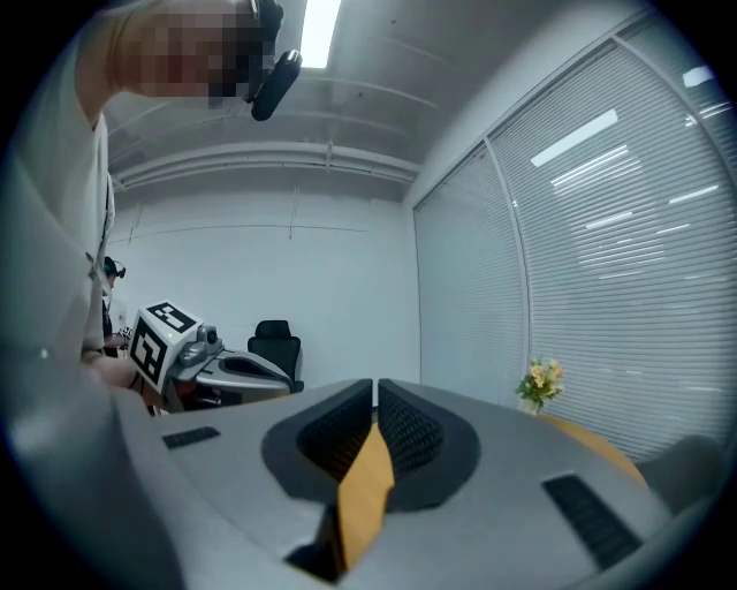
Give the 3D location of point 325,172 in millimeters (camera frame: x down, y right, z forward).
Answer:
(-1550, -647, 1913)

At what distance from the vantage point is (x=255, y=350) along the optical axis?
4.471 ft

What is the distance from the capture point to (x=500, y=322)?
90.9 centimetres

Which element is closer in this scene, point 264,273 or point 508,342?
point 508,342

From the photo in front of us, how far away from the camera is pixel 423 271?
68.09 inches

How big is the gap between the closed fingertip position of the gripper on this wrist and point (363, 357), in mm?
1746

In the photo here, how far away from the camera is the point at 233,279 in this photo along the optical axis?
147.9 cm

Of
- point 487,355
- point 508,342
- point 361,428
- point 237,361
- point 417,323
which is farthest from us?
point 417,323

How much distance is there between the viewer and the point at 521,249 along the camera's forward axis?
766 mm

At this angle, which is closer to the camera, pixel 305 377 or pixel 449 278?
pixel 449 278

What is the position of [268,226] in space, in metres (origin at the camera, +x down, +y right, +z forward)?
(-0.729, -1.161, 1.645)

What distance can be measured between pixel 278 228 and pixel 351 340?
1433 mm

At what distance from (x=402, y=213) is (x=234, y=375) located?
2319 millimetres

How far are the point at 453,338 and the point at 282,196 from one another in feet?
7.519

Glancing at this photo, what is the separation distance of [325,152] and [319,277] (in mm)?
1242

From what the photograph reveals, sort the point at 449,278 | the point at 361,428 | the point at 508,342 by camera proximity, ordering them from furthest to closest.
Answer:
1. the point at 449,278
2. the point at 508,342
3. the point at 361,428

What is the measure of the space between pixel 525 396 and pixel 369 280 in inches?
64.33

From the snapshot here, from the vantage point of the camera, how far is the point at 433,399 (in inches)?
3.01

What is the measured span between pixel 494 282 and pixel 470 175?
82.9cm

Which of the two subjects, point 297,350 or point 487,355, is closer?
point 487,355

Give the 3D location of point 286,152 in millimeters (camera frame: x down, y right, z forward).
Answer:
(-1384, -881, 1318)

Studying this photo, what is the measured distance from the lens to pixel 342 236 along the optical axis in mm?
1867

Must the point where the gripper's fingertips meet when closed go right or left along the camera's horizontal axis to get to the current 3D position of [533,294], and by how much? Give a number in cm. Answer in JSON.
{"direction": "right", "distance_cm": 81.6}

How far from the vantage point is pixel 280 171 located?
1.739 meters

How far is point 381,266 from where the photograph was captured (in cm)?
192.9

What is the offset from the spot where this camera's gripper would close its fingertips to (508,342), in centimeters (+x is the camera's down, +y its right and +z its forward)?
(23.1, 77.1, 73.8)

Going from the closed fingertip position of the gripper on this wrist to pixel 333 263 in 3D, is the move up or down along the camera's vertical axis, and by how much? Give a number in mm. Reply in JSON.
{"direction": "up", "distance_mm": 374}
